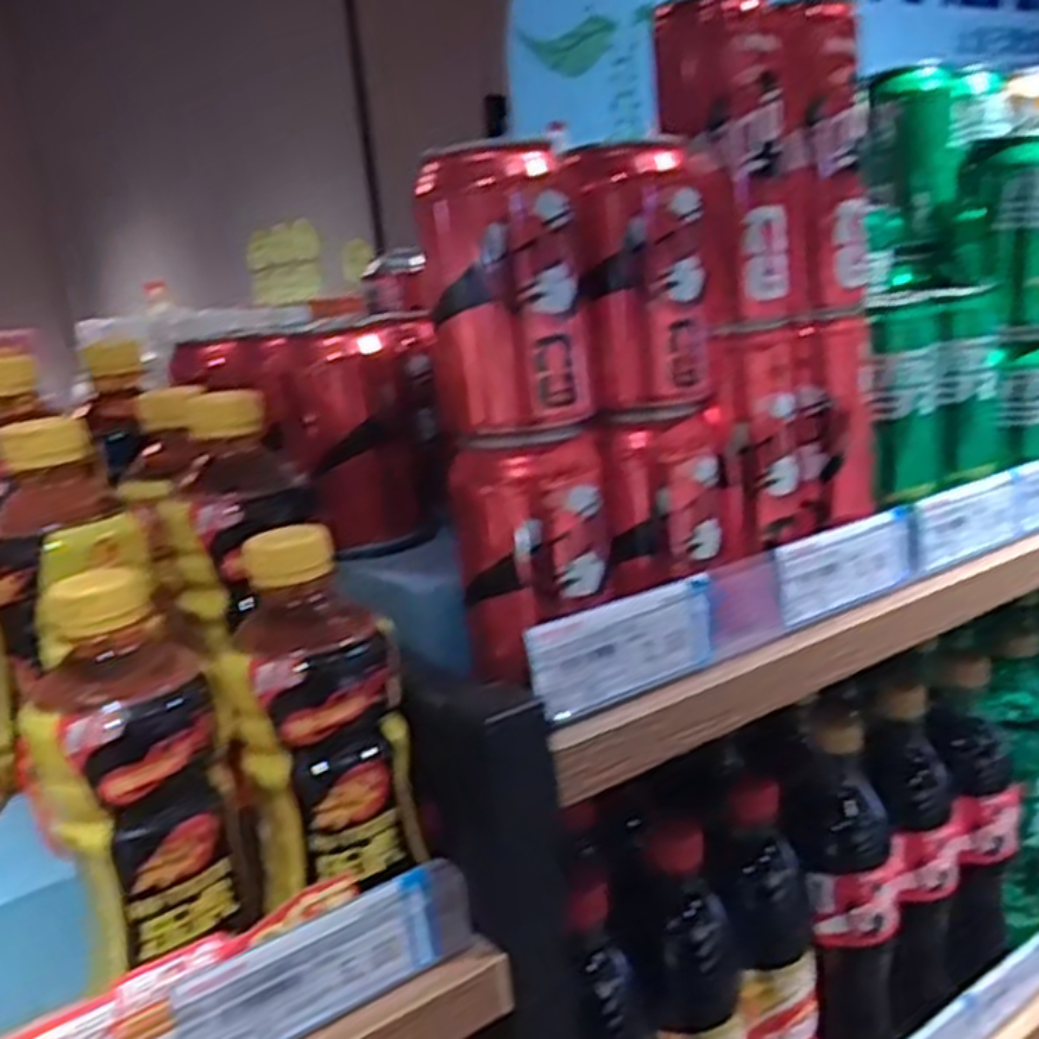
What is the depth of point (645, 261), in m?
0.428
